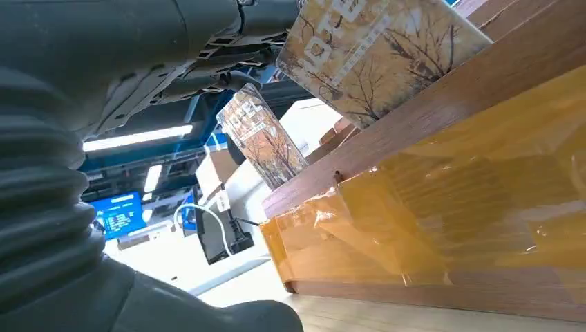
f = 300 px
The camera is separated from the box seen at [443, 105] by 3.5 in.
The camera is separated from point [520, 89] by 2.8 in.
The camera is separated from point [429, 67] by 3.5 in.
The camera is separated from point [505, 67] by 2.9 in.
